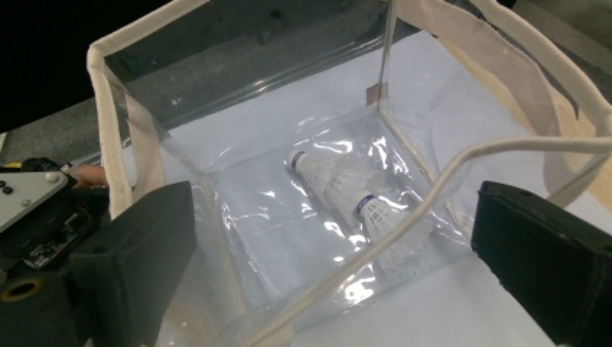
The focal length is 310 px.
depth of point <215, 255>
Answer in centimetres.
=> ~33.1 cm
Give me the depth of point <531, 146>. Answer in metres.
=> ~0.138 m
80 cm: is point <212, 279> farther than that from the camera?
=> no
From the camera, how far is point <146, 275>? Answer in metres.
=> ~0.065 m
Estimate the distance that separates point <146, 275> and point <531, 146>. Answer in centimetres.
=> ~15.7 cm
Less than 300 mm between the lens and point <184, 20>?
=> yes
